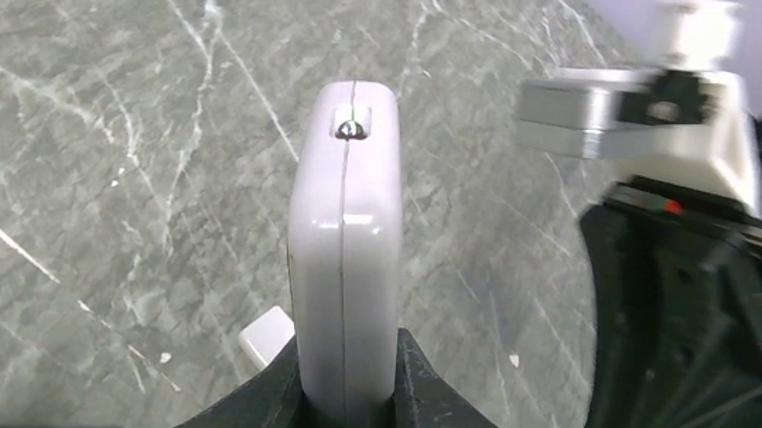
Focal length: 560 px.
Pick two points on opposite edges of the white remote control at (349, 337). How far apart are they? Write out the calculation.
Real span ≈ 1.6 cm
Edge pixels: (297, 337), (396, 337)
Span in the image = 396 − 297 = 99 px
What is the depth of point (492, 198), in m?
0.465
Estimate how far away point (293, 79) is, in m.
0.440
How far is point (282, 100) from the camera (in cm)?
42.9
